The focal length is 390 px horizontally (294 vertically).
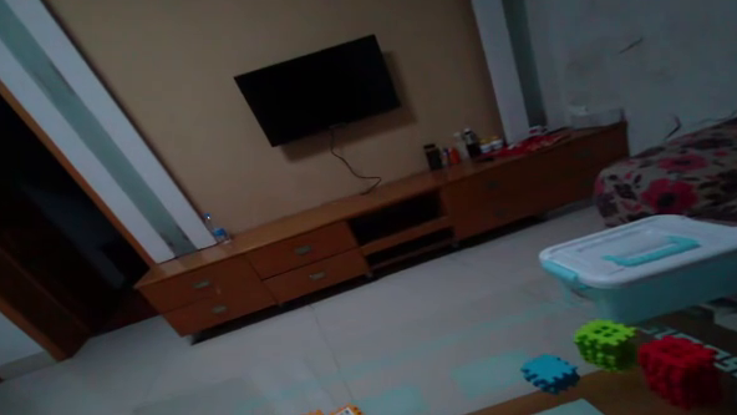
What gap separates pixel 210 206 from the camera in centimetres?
214.6

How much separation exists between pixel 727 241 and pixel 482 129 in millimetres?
2074

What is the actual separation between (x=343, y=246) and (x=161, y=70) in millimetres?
1352

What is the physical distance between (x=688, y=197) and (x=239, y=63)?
6.086ft

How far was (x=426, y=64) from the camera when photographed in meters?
2.297

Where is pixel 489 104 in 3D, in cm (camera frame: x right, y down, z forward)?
(67.3, -74.0, 252.5)

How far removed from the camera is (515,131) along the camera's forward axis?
2545 mm

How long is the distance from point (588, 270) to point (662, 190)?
2.257ft

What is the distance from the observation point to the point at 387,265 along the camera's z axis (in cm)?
216.1

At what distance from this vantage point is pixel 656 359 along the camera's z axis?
423mm

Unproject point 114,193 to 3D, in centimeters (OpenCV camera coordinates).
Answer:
(-124.4, -8.5, 190.4)

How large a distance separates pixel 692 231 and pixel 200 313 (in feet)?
6.313

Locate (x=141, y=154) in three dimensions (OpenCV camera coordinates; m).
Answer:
(-1.075, -0.321, 1.895)

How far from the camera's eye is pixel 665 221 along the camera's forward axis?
2.435 ft

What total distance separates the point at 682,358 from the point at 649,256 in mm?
237

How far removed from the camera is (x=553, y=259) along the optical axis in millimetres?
673

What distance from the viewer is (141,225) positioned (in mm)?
1999

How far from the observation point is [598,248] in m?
0.682
